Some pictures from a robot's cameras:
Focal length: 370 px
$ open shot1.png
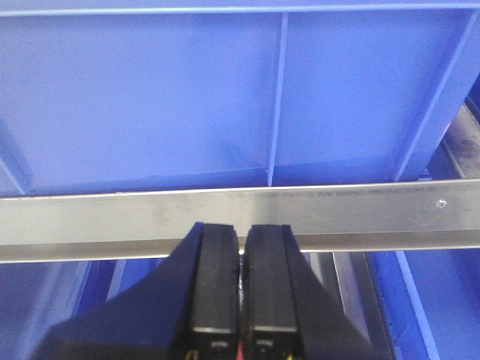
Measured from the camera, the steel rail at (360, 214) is 30.7 centimetres away.
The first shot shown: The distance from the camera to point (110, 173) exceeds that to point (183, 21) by 7.5 centimetres.
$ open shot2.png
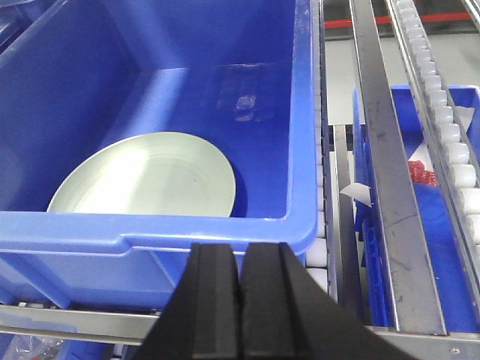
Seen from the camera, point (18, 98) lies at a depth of 42.9 centimetres.
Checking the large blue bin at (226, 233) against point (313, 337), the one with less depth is point (313, 337).
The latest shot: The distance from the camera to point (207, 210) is 42.3 centimetres.
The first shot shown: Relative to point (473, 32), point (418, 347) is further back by 40.5 centimetres.
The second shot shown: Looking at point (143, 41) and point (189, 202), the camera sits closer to point (189, 202).
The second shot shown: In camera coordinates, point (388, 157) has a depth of 43.9 centimetres.
